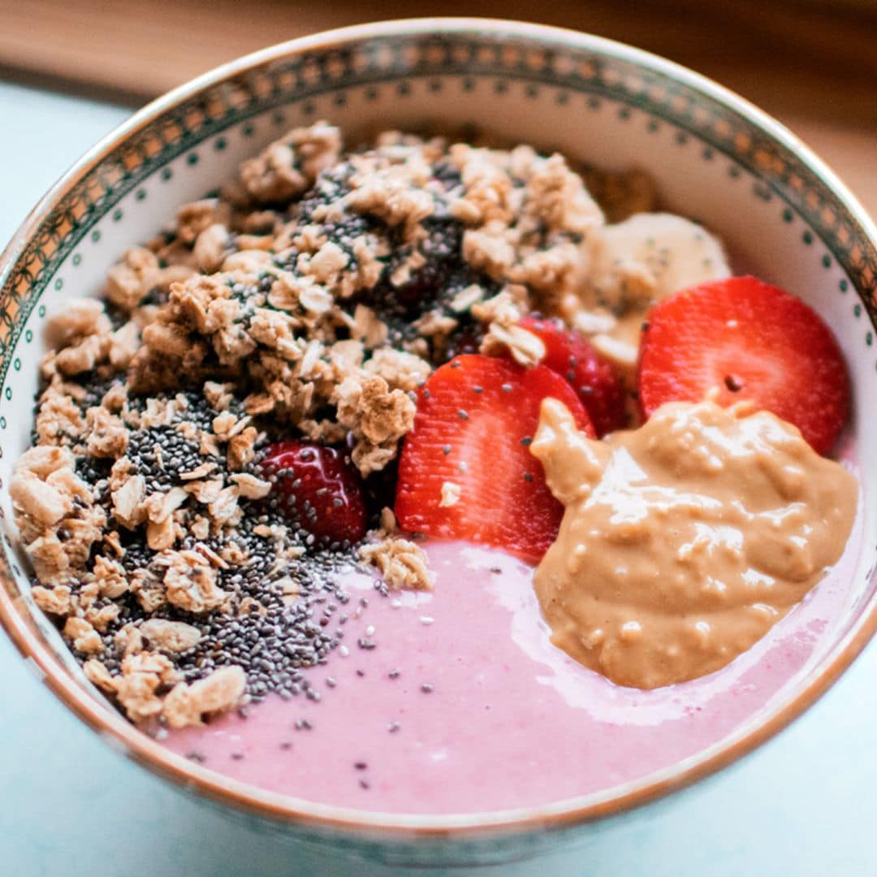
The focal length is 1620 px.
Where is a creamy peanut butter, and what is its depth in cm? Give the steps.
Location: (683, 536)
Opposite edges: (538, 599), (844, 470)
Apparent size = sqrt((844 - 538)^2 + (599 - 470)^2) = 332 px
Physical size: about 5.0 cm
Depth = focal length * physical size / apparent size = 1620 * 5.0 / 332 = 24.4 cm
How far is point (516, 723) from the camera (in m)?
0.229
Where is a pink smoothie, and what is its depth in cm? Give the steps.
Location: (491, 700)
Opposite edges: (165, 742), (828, 637)
Apparent size = sqrt((828 - 165)^2 + (742 - 637)^2) = 671 px
Physical size: about 9.6 cm
Depth = focal length * physical size / apparent size = 1620 * 9.6 / 671 = 23.2 cm
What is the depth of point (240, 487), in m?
0.244
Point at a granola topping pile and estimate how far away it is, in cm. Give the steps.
Location: (270, 372)
Opposite edges: (67, 639), (515, 149)
Apparent size = sqrt((515 - 67)^2 + (639 - 149)^2) = 664 px
Physical size: about 10.3 cm
Depth = focal length * physical size / apparent size = 1620 * 10.3 / 664 = 25.1 cm
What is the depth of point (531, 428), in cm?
25.9
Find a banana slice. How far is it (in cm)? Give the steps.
Location: (646, 273)
Opposite edges: (592, 341), (692, 222)
Apparent size = sqrt((692 - 592)^2 + (341 - 222)^2) = 155 px
Physical size: about 2.7 cm
Depth = focal length * physical size / apparent size = 1620 * 2.7 / 155 = 28.2 cm
